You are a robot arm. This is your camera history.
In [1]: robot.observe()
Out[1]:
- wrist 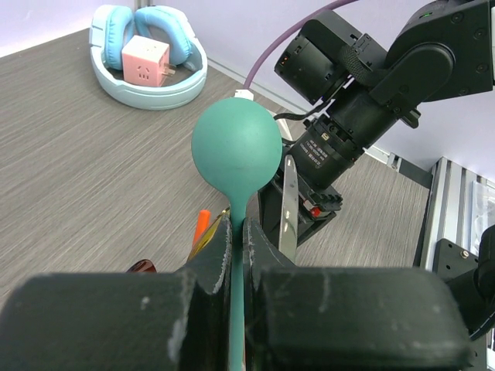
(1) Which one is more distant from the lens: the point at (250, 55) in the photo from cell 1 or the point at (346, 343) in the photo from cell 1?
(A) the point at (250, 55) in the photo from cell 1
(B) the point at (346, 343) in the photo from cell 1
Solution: (A)
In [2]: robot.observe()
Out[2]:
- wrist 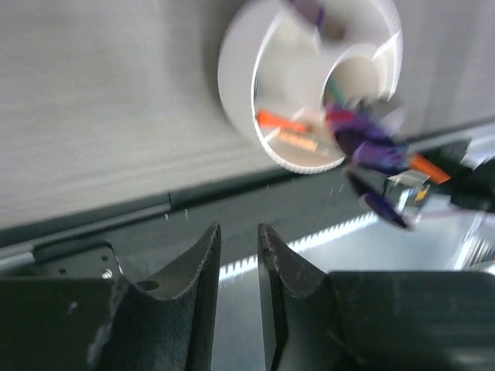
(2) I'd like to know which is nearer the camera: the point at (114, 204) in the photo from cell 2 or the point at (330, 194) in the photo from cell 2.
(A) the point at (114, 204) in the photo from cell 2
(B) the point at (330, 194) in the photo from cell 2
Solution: (A)
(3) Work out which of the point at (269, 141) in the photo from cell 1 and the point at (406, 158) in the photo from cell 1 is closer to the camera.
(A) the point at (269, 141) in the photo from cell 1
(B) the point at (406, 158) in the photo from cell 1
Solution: (A)
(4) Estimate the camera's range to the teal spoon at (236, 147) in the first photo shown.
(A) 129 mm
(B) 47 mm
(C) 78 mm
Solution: (A)
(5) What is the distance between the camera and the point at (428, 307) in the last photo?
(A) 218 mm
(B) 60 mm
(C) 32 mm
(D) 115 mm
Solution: (C)
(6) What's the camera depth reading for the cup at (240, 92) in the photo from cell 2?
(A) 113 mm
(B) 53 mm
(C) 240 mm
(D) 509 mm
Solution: (C)
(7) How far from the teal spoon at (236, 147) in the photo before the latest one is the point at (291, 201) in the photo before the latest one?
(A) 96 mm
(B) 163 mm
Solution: (B)
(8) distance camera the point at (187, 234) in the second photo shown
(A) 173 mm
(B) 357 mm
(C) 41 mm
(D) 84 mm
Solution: (B)
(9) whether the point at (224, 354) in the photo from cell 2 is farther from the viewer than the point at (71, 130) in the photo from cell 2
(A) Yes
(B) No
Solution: (A)
